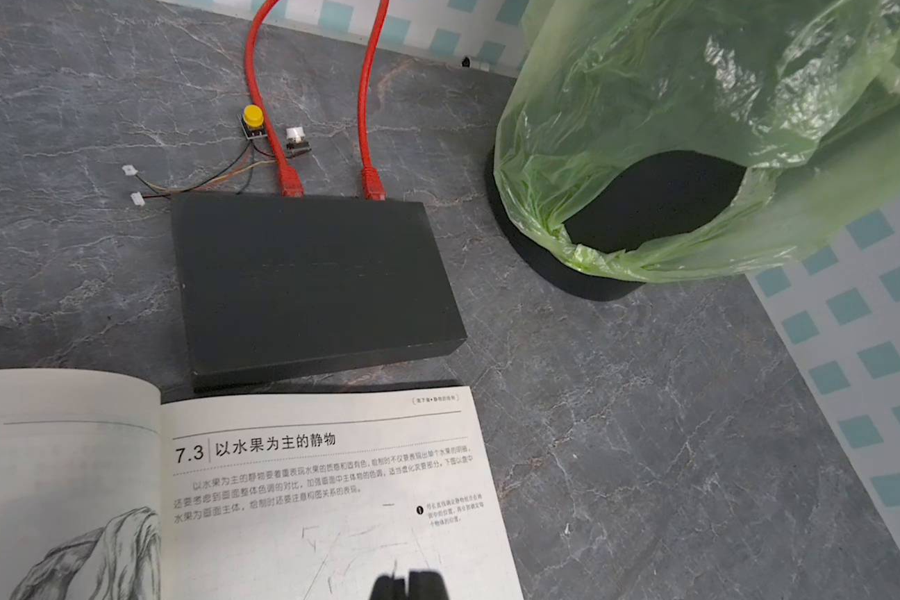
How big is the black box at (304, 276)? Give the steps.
Actual size ≈ 15.9 cm
Edge pixels: (181, 293), (441, 259)
Size in pixels = √((441 − 181)² + (293 − 259)²) = 262 px
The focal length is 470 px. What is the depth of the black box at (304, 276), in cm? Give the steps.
Distance from the camera = focal length × actual size ÷ size in pixels = 470 × 15.9 ÷ 262 = 28.5 cm
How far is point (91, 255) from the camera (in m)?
0.248
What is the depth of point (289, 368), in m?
0.247
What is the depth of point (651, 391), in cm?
38.5
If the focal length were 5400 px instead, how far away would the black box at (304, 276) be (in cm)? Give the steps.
Distance from the camera = focal length × actual size ÷ size in pixels = 5400 × 15.9 ÷ 262 = 327.7 cm
